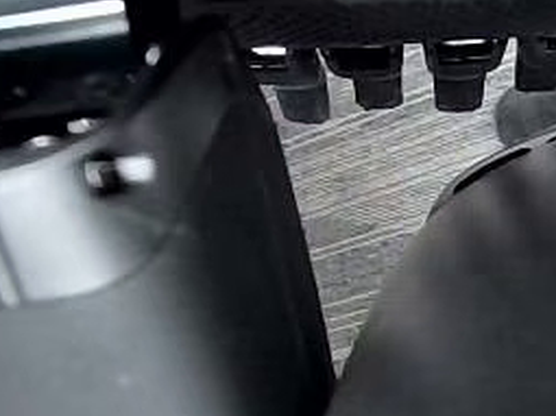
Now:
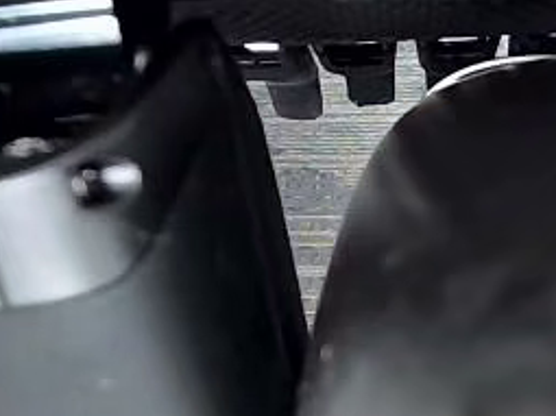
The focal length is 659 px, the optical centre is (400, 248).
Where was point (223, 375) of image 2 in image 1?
on the gripper
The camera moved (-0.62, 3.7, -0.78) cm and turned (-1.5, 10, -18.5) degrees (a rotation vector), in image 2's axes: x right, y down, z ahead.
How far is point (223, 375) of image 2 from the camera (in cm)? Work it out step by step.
Match in image 1: it moves with the camera, so can't triangulate
Depth ≈ 6.2 cm
